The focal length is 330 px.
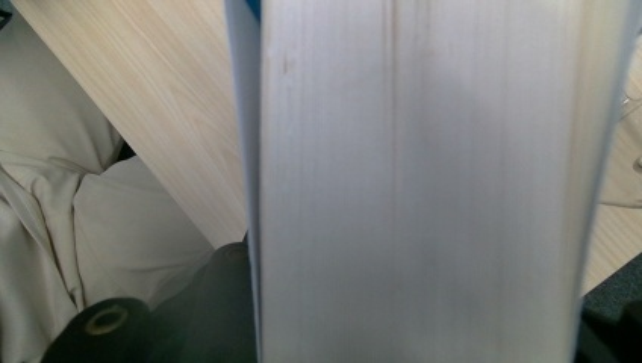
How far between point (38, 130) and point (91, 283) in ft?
0.690

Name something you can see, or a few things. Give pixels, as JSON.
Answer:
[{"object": "white page block", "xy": [423, 182]}]

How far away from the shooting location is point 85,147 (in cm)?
45.5

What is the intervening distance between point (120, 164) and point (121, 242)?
11.8 cm

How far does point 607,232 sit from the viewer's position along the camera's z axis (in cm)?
31.7

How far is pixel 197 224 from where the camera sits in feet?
1.094

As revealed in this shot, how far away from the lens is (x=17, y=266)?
0.354 m

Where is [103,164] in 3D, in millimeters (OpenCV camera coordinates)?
(-321, -25, 484)

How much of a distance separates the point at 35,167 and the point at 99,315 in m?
0.472

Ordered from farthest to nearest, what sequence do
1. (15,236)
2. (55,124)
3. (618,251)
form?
(55,124), (15,236), (618,251)

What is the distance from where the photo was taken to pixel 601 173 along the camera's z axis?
1.042ft

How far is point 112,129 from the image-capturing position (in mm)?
479

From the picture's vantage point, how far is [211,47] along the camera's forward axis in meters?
0.327

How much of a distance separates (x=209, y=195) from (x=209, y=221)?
2.6 cm

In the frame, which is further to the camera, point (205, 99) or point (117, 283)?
point (117, 283)

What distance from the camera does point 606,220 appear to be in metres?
0.317

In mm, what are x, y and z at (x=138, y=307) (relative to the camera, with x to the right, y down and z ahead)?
(-35, 25, 64)

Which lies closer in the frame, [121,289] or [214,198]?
[214,198]
